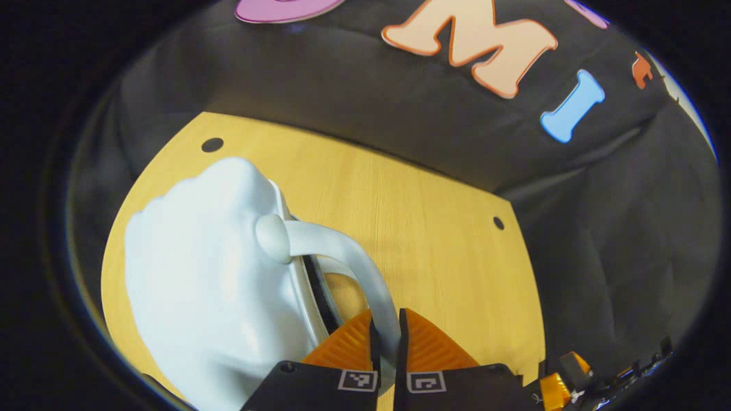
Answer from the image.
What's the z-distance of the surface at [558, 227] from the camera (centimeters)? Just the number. 54.3
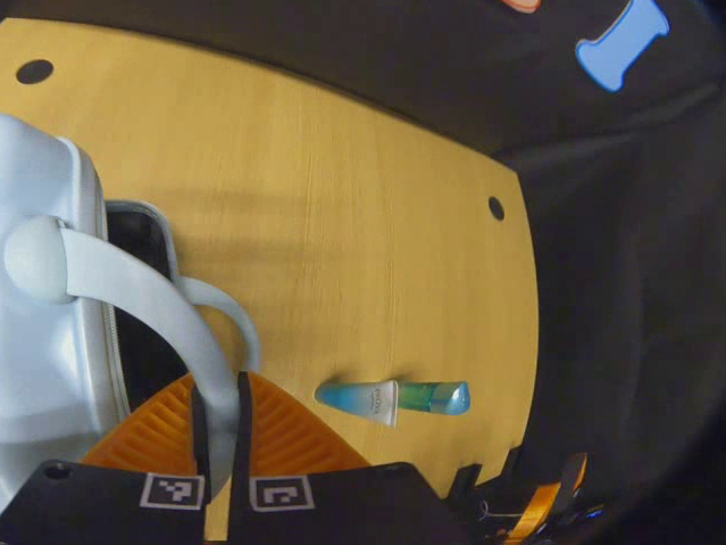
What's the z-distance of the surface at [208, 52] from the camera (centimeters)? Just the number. 41.5
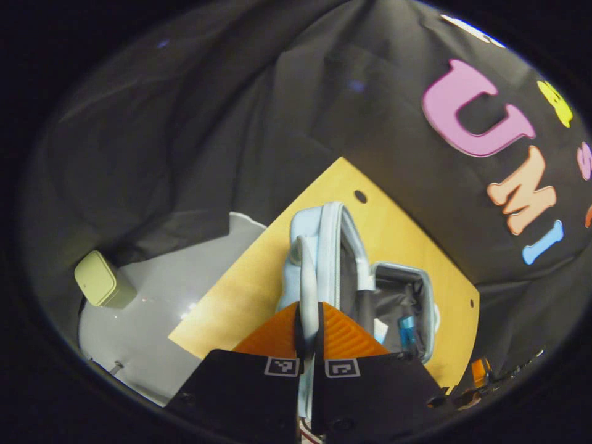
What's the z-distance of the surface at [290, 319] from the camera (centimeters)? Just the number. 10.9
